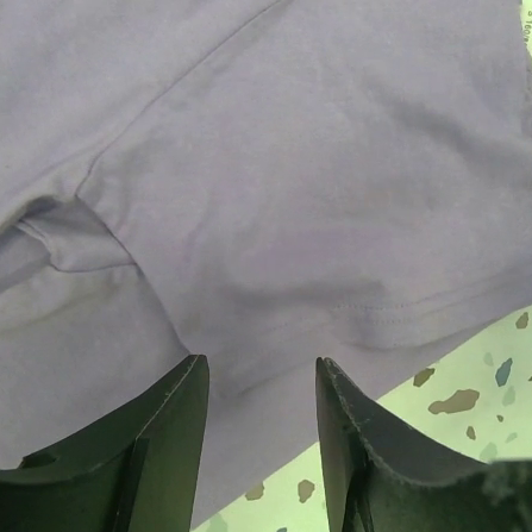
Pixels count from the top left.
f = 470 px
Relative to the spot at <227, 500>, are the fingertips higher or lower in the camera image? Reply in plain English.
In the camera image, the fingertips appear higher than the spot at <227, 500>.
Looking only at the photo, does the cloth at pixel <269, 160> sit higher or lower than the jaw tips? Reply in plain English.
The cloth at pixel <269, 160> is higher in the photo.
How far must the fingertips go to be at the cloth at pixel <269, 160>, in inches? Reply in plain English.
About 3.6 inches.
